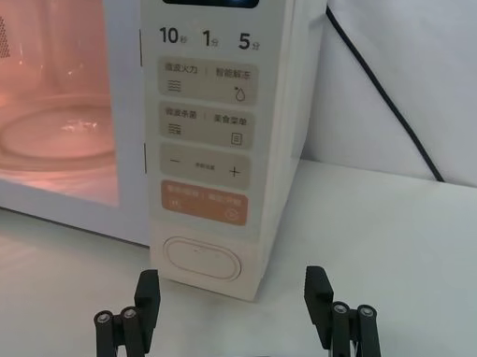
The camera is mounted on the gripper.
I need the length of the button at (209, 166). around 0.058 m
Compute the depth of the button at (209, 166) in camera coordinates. around 0.227 m
